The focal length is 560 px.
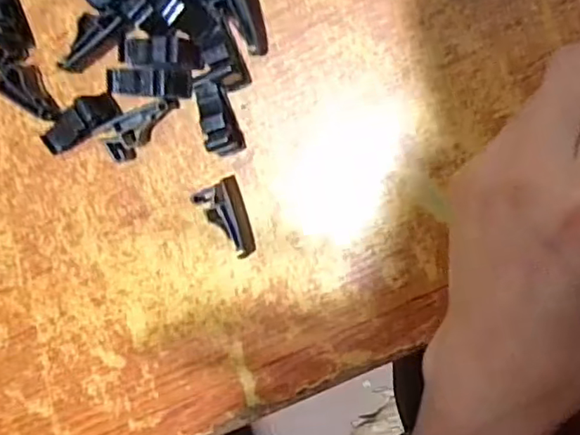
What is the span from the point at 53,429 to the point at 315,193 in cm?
14.9

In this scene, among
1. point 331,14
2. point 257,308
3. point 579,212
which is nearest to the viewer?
point 579,212

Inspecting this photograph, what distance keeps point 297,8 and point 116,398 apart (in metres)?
0.17

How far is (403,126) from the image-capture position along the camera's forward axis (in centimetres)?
20.8

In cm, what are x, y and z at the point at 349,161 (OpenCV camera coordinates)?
(2.3, -2.1, 21.4)

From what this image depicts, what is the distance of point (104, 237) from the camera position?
0.773 feet

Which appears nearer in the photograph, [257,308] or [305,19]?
[305,19]

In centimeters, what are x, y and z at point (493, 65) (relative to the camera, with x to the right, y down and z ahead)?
(7.5, -5.6, 19.7)

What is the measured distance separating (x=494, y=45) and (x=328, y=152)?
0.07 meters

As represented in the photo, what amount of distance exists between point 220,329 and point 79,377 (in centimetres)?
6.2

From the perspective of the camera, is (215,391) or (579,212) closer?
(579,212)

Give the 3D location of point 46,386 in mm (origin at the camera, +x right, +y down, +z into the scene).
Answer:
(-98, 70, 252)

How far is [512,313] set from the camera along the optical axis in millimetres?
163

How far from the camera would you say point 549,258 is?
149 millimetres

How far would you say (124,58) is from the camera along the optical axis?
218 millimetres

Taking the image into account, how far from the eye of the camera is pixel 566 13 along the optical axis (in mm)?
189

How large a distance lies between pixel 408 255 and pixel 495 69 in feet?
0.25

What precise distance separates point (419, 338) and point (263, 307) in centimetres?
6.3

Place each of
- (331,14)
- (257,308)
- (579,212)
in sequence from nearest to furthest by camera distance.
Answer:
(579,212), (331,14), (257,308)

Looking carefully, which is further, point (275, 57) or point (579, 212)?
point (275, 57)

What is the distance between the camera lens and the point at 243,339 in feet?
0.76

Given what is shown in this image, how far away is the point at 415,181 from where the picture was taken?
0.689 feet

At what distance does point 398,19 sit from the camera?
20.0cm
